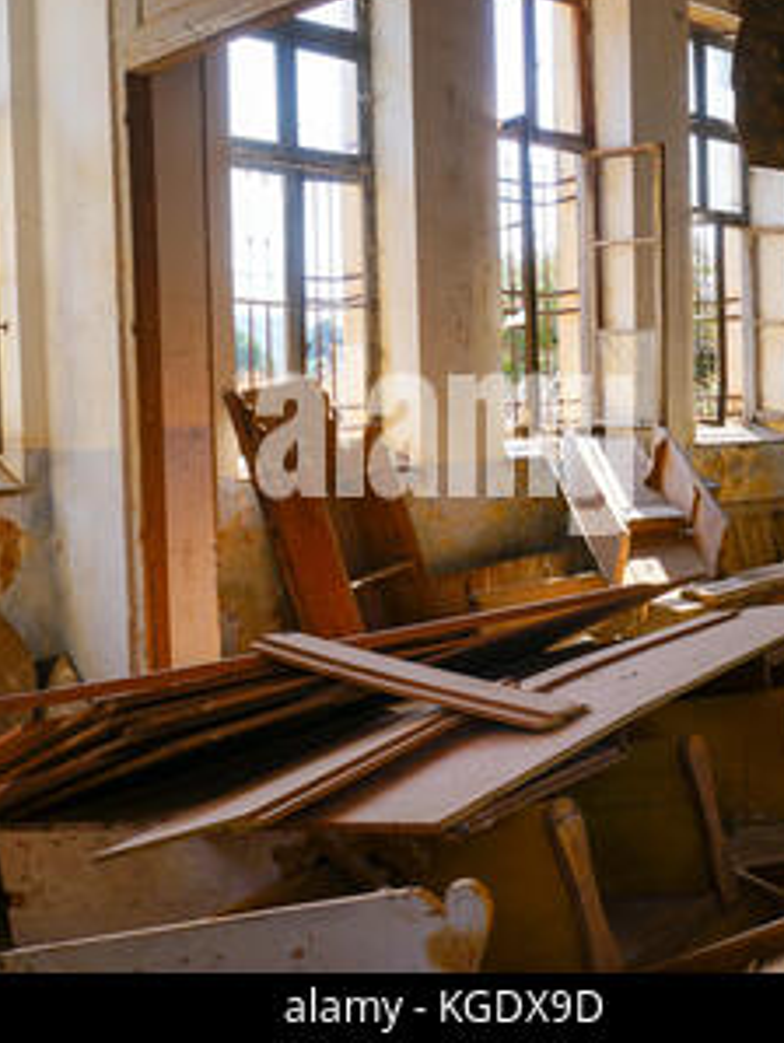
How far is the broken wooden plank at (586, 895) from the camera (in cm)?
232.8
